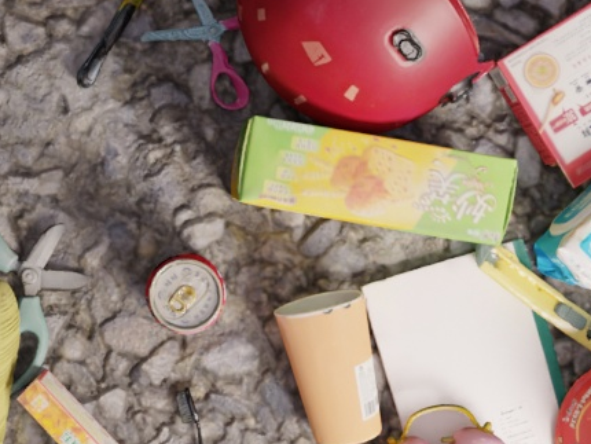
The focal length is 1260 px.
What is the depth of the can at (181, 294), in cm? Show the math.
Edge pixels: (186, 252), (186, 335)
Physical span ~ 7.0 cm
Apparent span = 335 - 252 = 83 px
Depth = focal length * physical span / apparent span = 1260 * 7.0 / 83 = 106.3 cm
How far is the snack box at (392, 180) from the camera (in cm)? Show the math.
Edge pixels: (235, 156), (512, 203)
Physical span ~ 22.9 cm
Apparent span = sqrt((512 - 235)**2 + (203 - 156)**2) = 281 px
Depth = focal length * physical span / apparent span = 1260 * 22.9 / 281 = 102.7 cm
